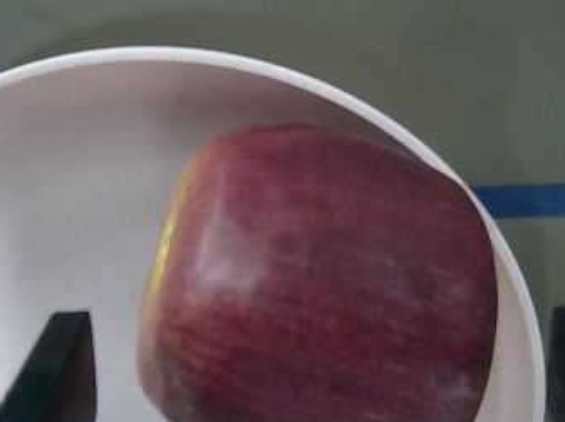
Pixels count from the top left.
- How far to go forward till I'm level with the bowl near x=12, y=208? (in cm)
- about 5.0 centimeters
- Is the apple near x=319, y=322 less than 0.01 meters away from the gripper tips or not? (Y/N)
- N
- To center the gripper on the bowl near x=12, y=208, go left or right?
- left
